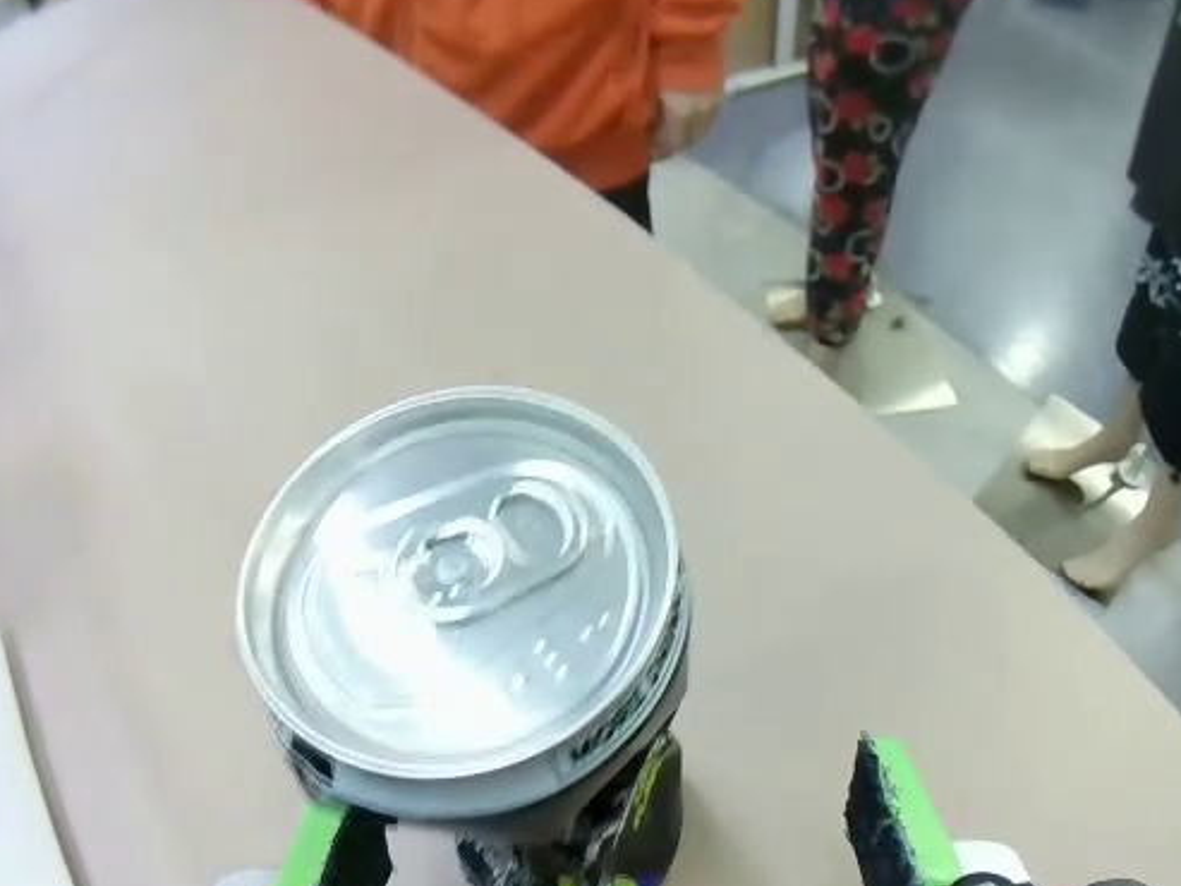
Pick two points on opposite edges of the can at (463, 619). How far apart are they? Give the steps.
Real size ≈ 5.8 cm
Edge pixels: (463, 389), (463, 829)
Apparent size = 829 - 389 = 440 px
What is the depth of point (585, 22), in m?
0.672
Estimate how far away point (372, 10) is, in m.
0.670
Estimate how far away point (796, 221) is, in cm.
186.5
